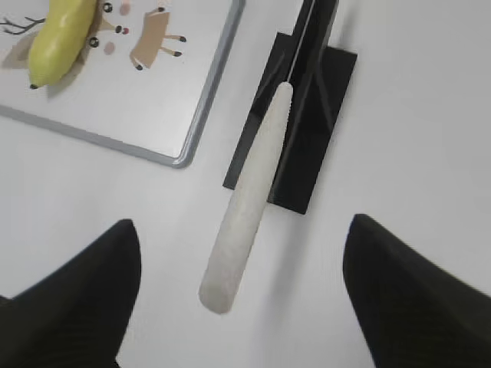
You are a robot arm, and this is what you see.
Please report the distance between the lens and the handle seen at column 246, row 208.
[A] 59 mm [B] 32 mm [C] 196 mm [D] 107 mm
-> [C] 196 mm
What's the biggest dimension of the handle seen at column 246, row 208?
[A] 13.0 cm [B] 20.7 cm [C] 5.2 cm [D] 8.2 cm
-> [A] 13.0 cm
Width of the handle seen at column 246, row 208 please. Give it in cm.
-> 1.9 cm
